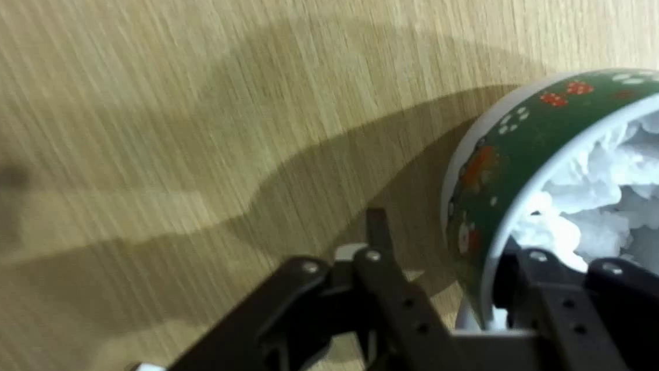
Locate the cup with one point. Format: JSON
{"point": [514, 147]}
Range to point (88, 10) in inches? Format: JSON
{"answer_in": 6.9}
